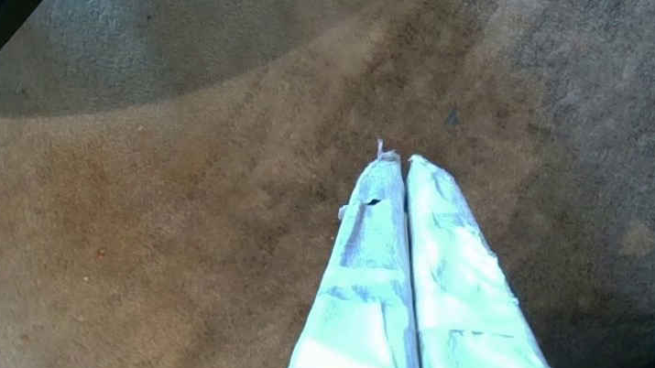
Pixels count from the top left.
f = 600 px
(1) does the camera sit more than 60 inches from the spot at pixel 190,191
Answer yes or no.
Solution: No
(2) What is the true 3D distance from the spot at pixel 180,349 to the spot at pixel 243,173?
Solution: I'd say 192 millimeters.
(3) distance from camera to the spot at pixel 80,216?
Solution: The depth is 596 millimeters.
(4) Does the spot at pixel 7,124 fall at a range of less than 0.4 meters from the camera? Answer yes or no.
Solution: No
